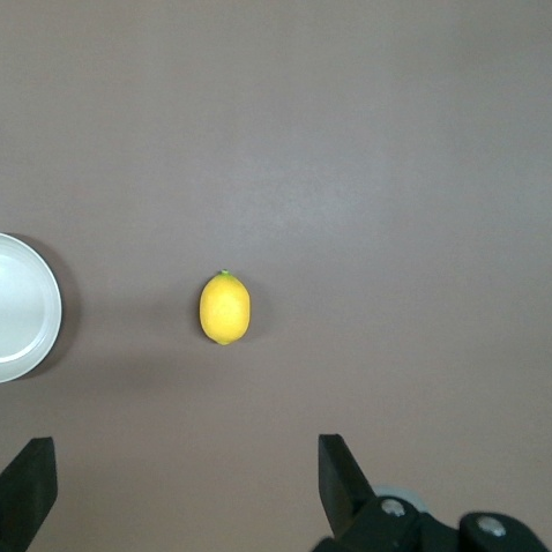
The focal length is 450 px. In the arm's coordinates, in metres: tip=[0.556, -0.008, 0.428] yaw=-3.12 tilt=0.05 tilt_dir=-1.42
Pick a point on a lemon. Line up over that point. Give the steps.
Lemon: pixel (226, 299)
Going straight down, the gripper lands at: (207, 307)
Error right in the picture: about 0.023 m
Error up in the picture: about 0.010 m
Picture right, in the arm's axes = (cos(yaw), sin(yaw)) = (cos(-3.12), sin(-3.12)) = (-1.000, -0.022)
Picture up, in the arm's axes = (-sin(yaw), cos(yaw)) = (0.022, -1.000)
Move = error right * picture right + error up * picture up = 0.023 * (-1.000, -0.022) + 0.010 * (0.022, -1.000) = (-0.023, -0.011) m
New position = tip + move = (0.556, -0.008) + (-0.023, -0.011) = (0.533, -0.019) m
Length of the move = sqrt((-0.023)^2 + (-0.011)^2) = 0.025 m
Lined up to begin with (within 0.02 m)? 0.025 >= 0.02, so no
